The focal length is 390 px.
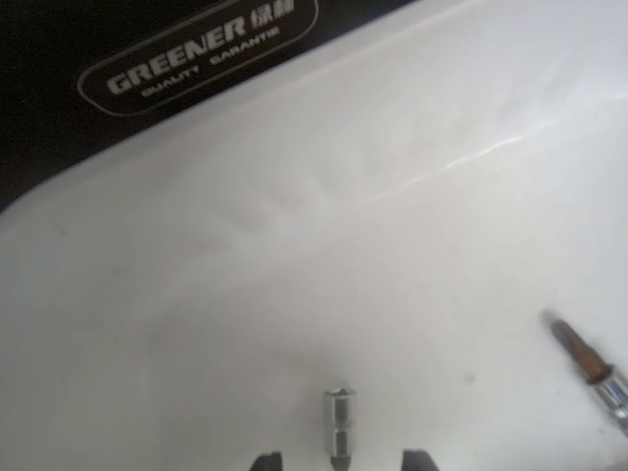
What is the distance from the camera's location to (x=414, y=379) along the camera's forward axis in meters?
0.128

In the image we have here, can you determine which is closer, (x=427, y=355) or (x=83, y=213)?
(x=83, y=213)

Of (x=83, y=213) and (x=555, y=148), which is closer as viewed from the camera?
(x=83, y=213)

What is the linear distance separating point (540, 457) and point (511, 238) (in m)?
0.066

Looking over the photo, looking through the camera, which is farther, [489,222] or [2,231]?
[489,222]

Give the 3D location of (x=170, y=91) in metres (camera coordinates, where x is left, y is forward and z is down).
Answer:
(0.034, 0.098, -0.033)

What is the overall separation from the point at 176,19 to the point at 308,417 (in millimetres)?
115

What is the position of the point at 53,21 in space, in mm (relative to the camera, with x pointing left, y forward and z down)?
(47, 75, -36)

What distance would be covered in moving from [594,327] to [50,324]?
16.1 cm

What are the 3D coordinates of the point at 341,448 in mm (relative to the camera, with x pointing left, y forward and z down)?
(-10, 128, 67)

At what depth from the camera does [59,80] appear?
86 mm

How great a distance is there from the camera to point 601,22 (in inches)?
4.07

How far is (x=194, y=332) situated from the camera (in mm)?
142

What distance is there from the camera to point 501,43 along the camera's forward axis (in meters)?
0.100

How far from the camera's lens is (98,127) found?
9.9 cm

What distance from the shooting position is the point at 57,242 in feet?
0.331

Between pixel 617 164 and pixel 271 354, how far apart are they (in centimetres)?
13.2

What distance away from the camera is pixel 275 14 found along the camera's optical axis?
0.091 m

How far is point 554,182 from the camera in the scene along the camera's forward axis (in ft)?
0.409

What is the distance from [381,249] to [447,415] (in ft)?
0.184

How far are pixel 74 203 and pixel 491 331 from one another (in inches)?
4.88
